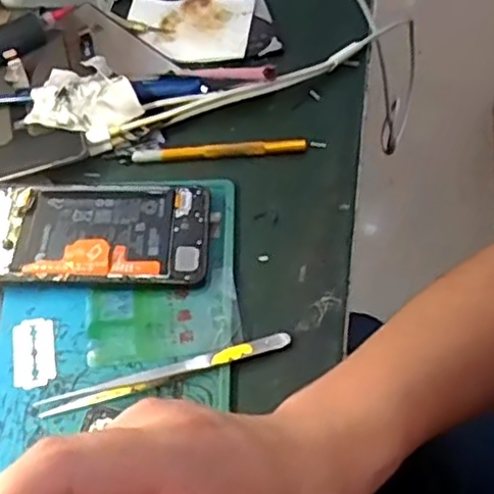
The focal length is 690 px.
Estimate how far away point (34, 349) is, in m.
0.38
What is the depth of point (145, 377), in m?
0.36
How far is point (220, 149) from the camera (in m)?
0.46
